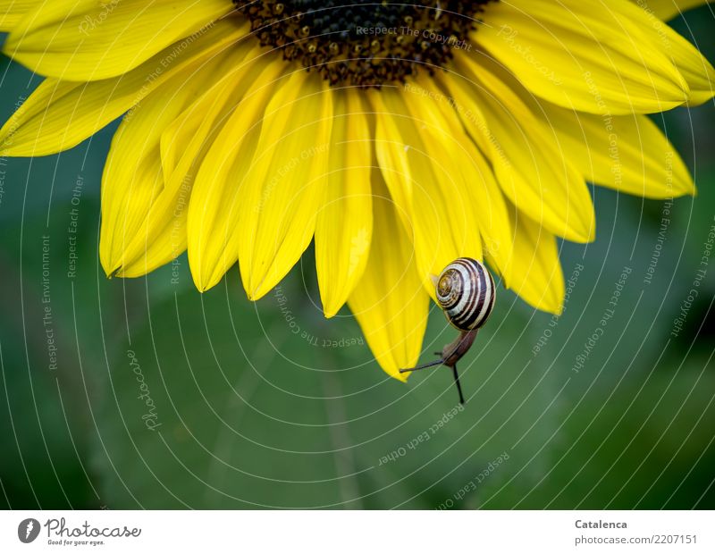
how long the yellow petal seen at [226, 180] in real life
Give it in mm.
60
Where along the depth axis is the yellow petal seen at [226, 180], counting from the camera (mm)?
283
